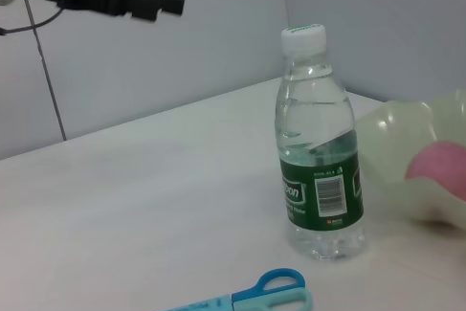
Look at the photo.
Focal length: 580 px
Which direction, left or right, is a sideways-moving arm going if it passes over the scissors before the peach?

right

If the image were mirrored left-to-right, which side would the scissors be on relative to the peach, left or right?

right

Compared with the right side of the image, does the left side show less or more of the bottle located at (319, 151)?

less

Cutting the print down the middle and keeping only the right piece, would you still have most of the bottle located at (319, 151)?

yes

